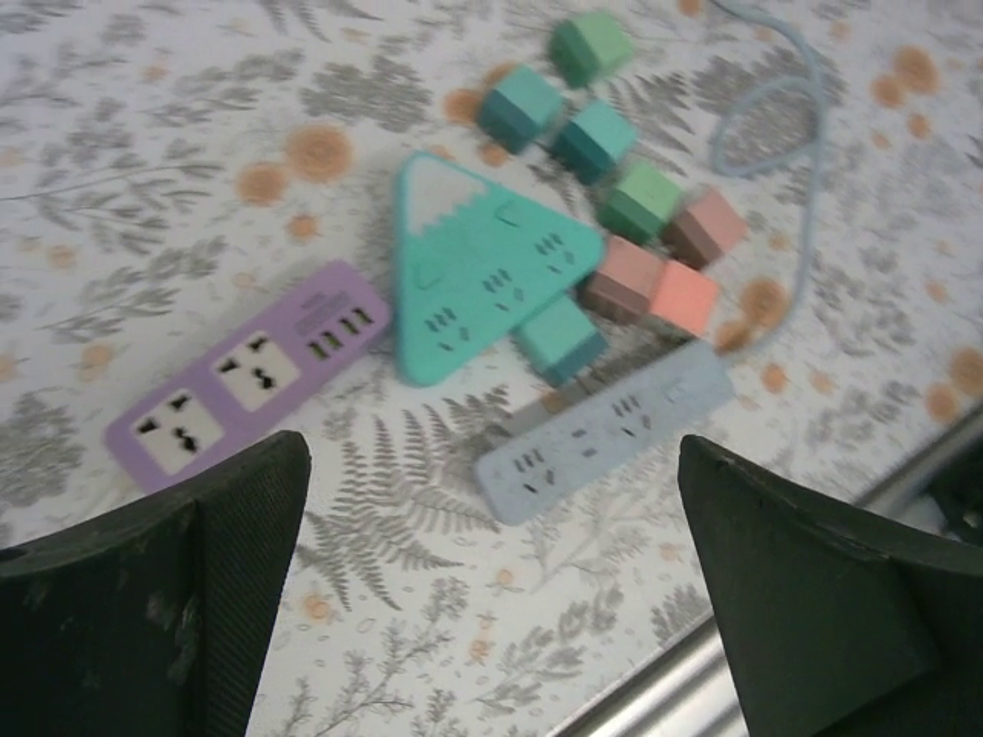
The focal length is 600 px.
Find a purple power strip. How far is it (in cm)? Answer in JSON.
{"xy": [244, 376], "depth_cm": 32.2}
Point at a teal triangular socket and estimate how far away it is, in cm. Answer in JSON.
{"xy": [469, 267], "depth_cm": 35.3}
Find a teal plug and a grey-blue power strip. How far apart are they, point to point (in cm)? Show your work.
Teal plug: at (561, 343), depth ≈ 36.7 cm
Grey-blue power strip: at (607, 430), depth ≈ 36.0 cm
Gap in the image plane ≈ 5.9 cm
Depth gap = 36.7 − 36.0 = 0.7 cm
Distance = √(gap in the image plane² + depth gap²) = √(5.9² + 0.7²) = 5.9 cm
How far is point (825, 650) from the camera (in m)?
0.082
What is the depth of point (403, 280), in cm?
34.1
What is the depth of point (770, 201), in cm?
45.4
